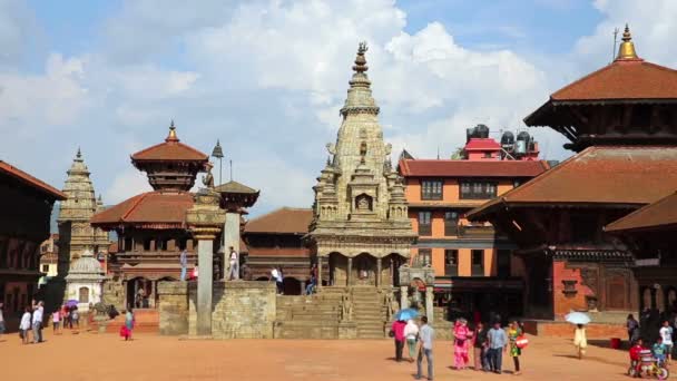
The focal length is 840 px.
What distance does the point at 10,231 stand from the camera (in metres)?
45.8

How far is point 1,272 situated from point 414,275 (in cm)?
2164

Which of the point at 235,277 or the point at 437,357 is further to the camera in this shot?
the point at 235,277

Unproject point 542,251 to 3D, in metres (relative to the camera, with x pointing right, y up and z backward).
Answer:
(9.01, -2.68, -37.03)

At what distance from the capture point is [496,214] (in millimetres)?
39812

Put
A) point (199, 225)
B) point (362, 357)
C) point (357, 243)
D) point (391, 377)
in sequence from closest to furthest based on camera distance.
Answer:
point (391, 377)
point (362, 357)
point (199, 225)
point (357, 243)

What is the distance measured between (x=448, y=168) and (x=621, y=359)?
34648mm

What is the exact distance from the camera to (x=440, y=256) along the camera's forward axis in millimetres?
60000

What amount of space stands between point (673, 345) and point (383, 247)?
2594 centimetres

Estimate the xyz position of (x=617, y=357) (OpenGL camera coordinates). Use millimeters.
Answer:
(9083, -5421, -27344)

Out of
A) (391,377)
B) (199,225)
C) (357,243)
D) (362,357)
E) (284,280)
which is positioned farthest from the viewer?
(284,280)

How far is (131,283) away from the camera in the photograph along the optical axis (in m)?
57.8

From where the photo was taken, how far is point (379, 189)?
173ft

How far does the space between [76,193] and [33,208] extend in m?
28.0

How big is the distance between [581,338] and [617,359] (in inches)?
63.6

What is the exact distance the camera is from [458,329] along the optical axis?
2261cm

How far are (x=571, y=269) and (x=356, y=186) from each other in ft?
58.9

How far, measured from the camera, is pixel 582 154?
38906mm

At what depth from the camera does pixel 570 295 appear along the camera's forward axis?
36.0 metres

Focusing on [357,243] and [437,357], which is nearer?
[437,357]

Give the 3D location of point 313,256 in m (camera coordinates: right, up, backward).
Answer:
(-1.60, -4.24, -53.69)

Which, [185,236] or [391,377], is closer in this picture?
[391,377]

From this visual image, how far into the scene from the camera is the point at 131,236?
182ft
